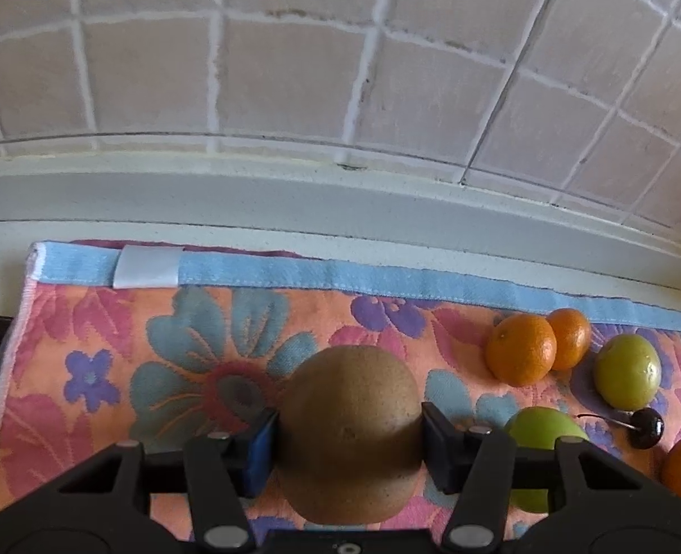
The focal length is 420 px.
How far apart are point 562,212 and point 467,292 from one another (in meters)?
0.099

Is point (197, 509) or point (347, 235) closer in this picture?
point (197, 509)

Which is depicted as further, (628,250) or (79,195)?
(628,250)

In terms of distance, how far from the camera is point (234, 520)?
0.202ft

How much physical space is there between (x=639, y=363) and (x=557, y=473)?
16.9cm

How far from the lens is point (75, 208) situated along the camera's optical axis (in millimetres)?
222

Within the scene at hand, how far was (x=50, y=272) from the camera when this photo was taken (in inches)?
6.95

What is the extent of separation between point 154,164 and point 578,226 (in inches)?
10.88

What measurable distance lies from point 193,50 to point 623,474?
0.741ft

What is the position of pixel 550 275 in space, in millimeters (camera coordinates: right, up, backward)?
(155, 4, -283)

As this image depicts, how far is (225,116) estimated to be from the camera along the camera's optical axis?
0.679ft

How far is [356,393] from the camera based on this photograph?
0.117 metres

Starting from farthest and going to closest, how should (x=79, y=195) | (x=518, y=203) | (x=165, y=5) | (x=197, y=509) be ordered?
1. (x=518, y=203)
2. (x=79, y=195)
3. (x=165, y=5)
4. (x=197, y=509)

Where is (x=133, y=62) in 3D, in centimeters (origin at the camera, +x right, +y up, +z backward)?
(-10.3, 11.0, -17.3)

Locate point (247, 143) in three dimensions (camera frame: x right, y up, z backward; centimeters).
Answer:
(-5.1, 7.4, -22.1)

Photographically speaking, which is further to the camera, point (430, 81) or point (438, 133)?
point (438, 133)

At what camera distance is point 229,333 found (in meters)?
0.191

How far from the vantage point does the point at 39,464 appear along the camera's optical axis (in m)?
0.128

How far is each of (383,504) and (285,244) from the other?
167mm

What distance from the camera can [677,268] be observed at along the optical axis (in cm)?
29.6

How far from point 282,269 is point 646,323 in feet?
0.895

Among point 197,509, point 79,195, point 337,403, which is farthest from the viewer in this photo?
point 79,195

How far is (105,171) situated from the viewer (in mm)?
207
